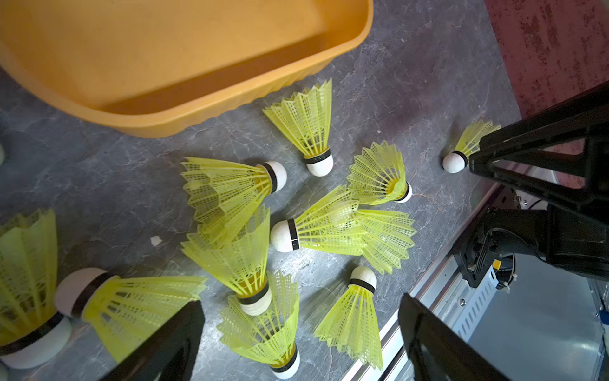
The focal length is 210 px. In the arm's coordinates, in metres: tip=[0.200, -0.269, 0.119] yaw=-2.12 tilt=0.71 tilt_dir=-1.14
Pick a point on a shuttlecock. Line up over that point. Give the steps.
Shuttlecock: at (301, 115)
Going straight down, the gripper lands at: (260, 271)
Error right in the picture: about 0.030 m
Error up in the picture: about 0.114 m
Picture right, in the arm's axes = (cos(yaw), sin(yaw)) = (cos(-2.12), sin(-2.12)) = (-0.522, -0.853)
Picture up, in the arm's axes = (-sin(yaw), cos(yaw)) = (0.853, -0.522)
Move = error right * picture right + error up * picture up = 0.030 * (-0.522, -0.853) + 0.114 * (0.853, -0.522) = (0.082, -0.085) m
Target = tip + move = (0.200, -0.269) + (0.082, -0.085) = (0.282, -0.354) m
Distance to move = sqrt(0.082^2 + (-0.085)^2) = 0.118 m
Lined up before moving (within 0.02 m)? 0.118 >= 0.02, so no
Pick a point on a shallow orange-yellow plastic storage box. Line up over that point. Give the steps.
Shallow orange-yellow plastic storage box: at (144, 66)
Going straight down, the gripper lands at: (260, 271)
Error right in the picture: about -0.086 m
Error up in the picture: about 0.146 m
Picture right, in the arm's axes = (cos(yaw), sin(yaw)) = (cos(-2.12), sin(-2.12)) = (-0.522, -0.853)
Picture up, in the arm's axes = (-sin(yaw), cos(yaw)) = (0.853, -0.522)
Move = error right * picture right + error up * picture up = -0.086 * (-0.522, -0.853) + 0.146 * (0.853, -0.522) = (0.169, -0.003) m
Target = tip + move = (0.200, -0.269) + (0.169, -0.003) = (0.369, -0.272) m
Distance to move = sqrt(0.169^2 + (-0.003)^2) = 0.169 m
Lined up before moving (within 0.02 m)? 0.169 >= 0.02, so no
